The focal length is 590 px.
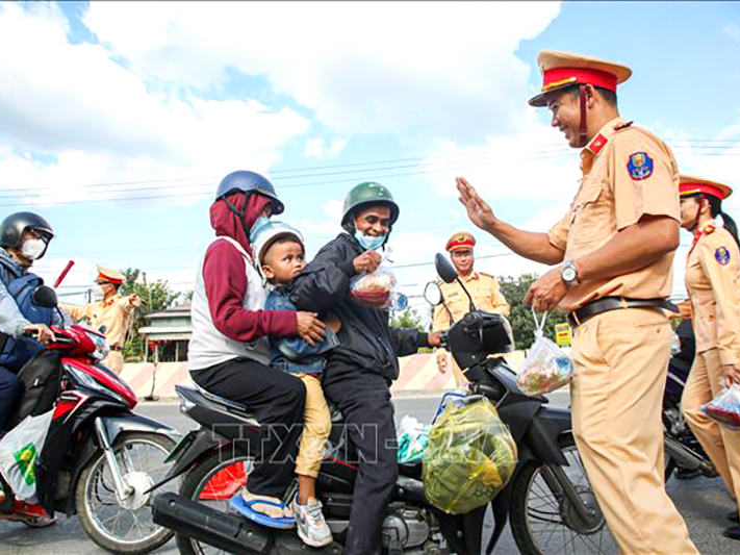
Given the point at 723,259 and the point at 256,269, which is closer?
the point at 256,269

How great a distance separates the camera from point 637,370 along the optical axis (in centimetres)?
218

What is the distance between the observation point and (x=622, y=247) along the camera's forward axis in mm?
2203

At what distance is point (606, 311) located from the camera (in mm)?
2285

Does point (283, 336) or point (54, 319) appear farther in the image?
point (54, 319)

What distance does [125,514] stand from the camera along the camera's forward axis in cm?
359

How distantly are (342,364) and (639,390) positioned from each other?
1314mm

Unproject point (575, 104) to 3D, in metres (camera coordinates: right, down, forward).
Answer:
(0.88, -0.74, 2.52)

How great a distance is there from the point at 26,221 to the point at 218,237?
1843mm

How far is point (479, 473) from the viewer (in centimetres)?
252

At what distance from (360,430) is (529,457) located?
871 mm

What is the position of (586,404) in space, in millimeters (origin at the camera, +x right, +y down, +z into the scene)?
(833, 489, 2257)

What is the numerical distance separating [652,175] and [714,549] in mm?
2446

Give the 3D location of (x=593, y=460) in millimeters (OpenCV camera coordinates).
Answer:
(846, 693, 2218)

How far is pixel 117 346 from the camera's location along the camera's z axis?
26.4 ft

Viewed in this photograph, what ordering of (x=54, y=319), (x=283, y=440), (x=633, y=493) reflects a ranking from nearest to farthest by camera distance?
1. (x=633, y=493)
2. (x=283, y=440)
3. (x=54, y=319)

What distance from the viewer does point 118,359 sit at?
8189mm

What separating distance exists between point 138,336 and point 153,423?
31842mm

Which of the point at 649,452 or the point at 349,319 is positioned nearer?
the point at 649,452

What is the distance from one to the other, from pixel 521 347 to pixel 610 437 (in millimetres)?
28078

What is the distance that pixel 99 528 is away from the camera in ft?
11.4

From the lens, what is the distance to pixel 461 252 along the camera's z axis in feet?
20.6

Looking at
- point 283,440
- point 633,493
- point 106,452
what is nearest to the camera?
point 633,493
